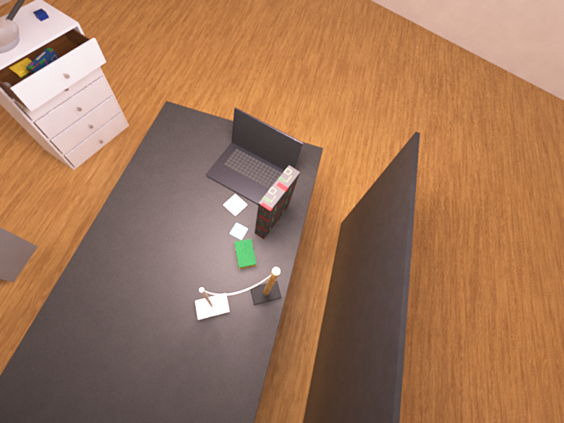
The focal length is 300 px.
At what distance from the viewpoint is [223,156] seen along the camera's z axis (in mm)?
1455

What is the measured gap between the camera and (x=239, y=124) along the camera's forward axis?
138.0 centimetres

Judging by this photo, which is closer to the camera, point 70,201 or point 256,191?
point 256,191

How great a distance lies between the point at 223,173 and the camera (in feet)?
4.641

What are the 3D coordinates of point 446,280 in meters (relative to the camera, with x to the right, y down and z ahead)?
(1.234, 0.515, 2.225)

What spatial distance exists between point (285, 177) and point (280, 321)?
1201 millimetres

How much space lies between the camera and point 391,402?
0.883 metres

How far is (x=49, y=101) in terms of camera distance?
1754 millimetres

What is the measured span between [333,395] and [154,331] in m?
0.865

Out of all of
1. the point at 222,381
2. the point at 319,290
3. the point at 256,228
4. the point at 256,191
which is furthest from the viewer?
the point at 319,290

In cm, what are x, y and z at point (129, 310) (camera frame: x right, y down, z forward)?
(-58.0, 37.7, 112.8)

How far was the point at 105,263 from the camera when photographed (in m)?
1.188

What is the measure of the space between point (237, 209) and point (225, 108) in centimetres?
159.1

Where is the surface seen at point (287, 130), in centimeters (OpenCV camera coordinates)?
(4.7, -71.2, 261.7)

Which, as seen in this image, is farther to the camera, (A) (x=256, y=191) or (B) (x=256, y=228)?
(A) (x=256, y=191)

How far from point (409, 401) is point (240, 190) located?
66.33 inches

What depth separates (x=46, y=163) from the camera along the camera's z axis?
219.6 cm

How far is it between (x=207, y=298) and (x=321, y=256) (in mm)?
1332

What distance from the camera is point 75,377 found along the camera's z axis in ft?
3.348

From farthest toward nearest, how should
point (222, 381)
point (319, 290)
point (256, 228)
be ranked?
point (319, 290)
point (256, 228)
point (222, 381)

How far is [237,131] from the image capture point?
1.420 metres

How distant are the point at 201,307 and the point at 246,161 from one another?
2.298 feet
